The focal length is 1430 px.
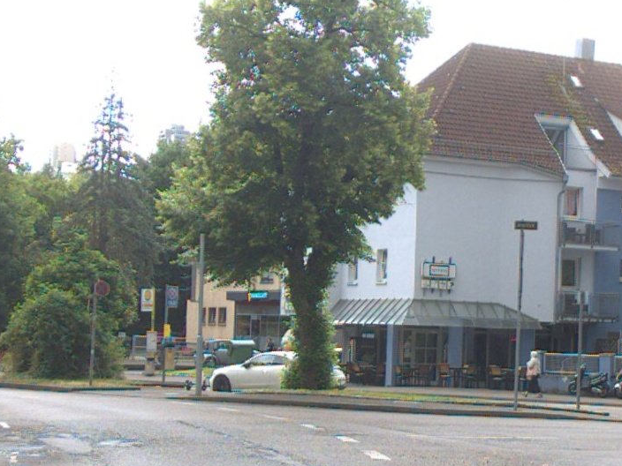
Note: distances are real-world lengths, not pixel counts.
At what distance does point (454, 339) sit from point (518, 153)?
7903 millimetres

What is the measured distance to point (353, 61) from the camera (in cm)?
3512

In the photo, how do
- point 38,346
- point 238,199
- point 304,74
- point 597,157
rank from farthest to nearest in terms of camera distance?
point 597,157, point 38,346, point 238,199, point 304,74

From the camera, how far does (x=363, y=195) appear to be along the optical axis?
1559 inches

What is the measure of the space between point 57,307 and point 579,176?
84.0ft

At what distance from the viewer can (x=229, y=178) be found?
35.3 meters

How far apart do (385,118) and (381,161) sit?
207 inches

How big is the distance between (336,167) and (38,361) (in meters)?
11.3

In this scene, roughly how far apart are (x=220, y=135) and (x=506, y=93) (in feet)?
94.4

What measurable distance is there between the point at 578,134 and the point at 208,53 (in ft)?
96.9

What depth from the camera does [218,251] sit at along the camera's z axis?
39224mm

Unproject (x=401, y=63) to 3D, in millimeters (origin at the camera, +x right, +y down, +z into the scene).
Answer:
(2357, -4175, 37287)

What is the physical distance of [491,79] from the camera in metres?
62.6

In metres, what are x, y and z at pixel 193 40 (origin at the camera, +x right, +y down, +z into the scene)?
(-2.91, -4.55, 36.08)

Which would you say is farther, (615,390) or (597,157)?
(597,157)

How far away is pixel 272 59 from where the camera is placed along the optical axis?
34.2m

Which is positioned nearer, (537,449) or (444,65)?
(537,449)

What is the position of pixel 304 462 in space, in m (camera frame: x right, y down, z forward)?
(-0.08, 2.67, 17.30)

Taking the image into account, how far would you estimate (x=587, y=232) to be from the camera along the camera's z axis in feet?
197

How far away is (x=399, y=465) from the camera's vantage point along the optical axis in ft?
56.1

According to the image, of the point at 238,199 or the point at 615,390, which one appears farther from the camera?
the point at 615,390

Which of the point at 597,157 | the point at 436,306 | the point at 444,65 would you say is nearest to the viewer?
the point at 436,306

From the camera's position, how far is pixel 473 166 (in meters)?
57.5
